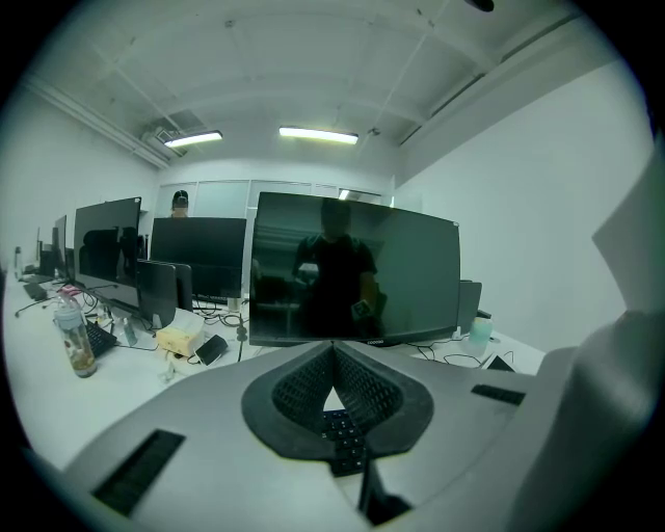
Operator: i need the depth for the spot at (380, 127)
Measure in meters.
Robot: approx. 2.659 m
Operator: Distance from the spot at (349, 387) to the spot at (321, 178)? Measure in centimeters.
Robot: approx. 338.5 cm
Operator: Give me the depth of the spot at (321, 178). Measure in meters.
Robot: approx. 2.932 m
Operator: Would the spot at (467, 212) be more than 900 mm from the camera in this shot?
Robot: yes
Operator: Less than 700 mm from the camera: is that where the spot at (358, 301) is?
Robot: yes
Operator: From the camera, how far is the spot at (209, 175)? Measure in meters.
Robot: approx. 2.537 m
